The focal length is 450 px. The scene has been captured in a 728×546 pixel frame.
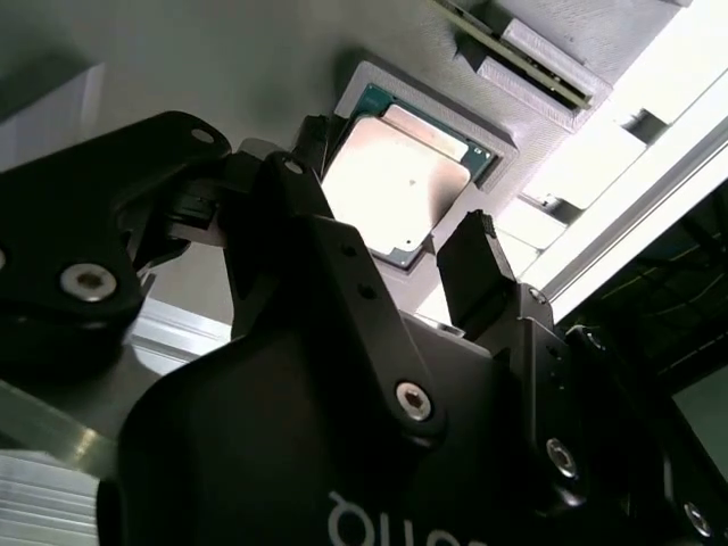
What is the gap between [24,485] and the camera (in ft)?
1.067

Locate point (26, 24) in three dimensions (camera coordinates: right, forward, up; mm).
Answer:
(-97, 130, 72)

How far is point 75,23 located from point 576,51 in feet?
0.482

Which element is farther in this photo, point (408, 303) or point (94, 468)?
point (408, 303)

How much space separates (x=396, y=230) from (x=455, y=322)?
0.135 feet

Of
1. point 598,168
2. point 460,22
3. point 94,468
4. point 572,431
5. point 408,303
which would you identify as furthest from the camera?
point 408,303

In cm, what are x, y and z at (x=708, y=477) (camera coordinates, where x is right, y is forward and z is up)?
(7.6, 9.7, -4.5)

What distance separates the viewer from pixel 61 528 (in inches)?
14.96

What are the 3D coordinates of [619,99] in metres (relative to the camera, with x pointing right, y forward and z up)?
(0.087, 0.151, 0.058)

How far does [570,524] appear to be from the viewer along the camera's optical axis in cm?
7.4

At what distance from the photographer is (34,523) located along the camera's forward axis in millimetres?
373

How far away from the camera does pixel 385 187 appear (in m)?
0.148

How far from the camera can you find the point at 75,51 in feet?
0.437

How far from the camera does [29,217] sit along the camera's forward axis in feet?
0.214

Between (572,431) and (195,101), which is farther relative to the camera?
(195,101)

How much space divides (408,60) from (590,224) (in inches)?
4.06

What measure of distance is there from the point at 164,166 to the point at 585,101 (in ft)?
0.344

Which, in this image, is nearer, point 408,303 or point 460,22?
point 460,22

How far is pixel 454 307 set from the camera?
0.141 meters

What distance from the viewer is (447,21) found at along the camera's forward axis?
0.129 meters

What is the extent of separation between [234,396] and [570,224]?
163mm

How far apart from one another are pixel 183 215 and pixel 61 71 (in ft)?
0.233

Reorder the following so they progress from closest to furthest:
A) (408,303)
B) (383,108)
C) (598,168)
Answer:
(383,108)
(598,168)
(408,303)
